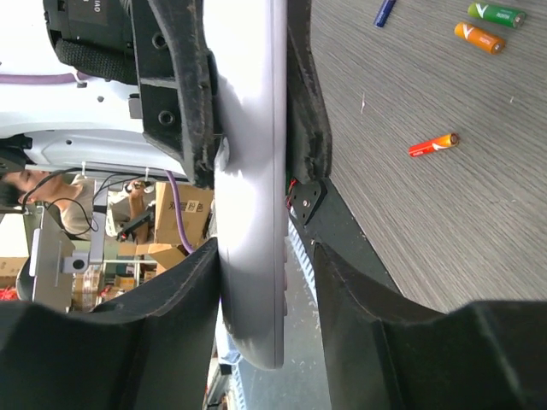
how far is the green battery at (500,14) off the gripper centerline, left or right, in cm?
Should be 16 centimeters right.
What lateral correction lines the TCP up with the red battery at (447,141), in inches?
From here, 5 inches right.
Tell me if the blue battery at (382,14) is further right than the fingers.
Yes.
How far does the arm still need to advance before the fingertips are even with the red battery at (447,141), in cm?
The red battery at (447,141): 12 centimeters.
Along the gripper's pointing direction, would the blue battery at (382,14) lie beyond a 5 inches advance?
Yes.
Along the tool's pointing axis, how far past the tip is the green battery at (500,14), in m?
Looks like 0.16 meters.
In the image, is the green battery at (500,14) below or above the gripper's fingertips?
In the image, the green battery at (500,14) is above the gripper's fingertips.
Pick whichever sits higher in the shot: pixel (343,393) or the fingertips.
The fingertips are higher in the shot.
